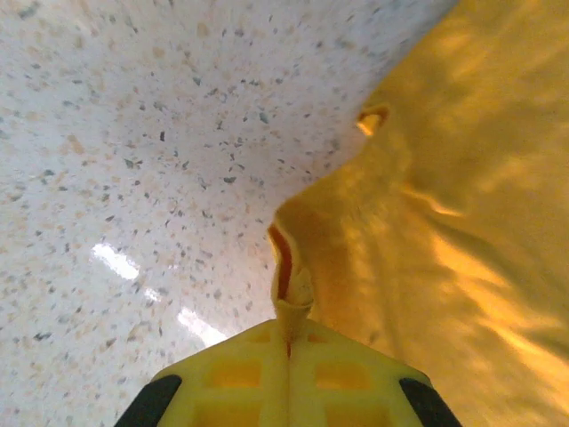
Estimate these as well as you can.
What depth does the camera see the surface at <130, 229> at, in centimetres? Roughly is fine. 13
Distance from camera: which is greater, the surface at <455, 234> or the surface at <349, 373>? surface at <455, 234>
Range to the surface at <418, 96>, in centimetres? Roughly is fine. 12
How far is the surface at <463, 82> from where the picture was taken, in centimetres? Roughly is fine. 12
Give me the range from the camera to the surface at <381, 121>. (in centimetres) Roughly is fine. 12
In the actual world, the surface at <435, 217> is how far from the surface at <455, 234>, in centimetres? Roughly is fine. 1
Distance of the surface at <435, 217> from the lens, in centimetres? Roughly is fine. 13
